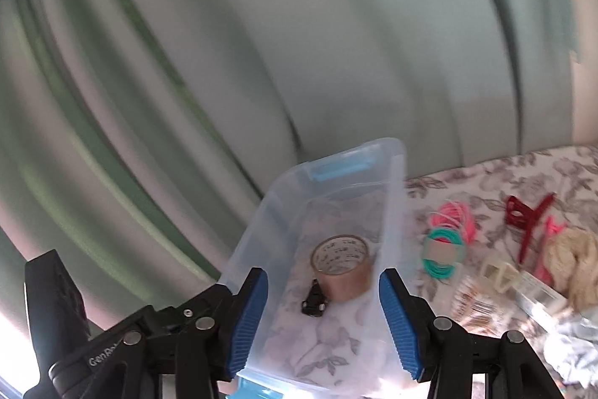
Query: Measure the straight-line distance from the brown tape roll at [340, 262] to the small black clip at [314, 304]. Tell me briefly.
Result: Somewhere around 3 inches.
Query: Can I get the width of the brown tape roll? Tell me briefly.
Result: About 3 inches.
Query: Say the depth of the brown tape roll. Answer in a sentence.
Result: It's roughly 14 inches from the lens.
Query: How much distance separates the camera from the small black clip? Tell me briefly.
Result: Looks like 14 inches.
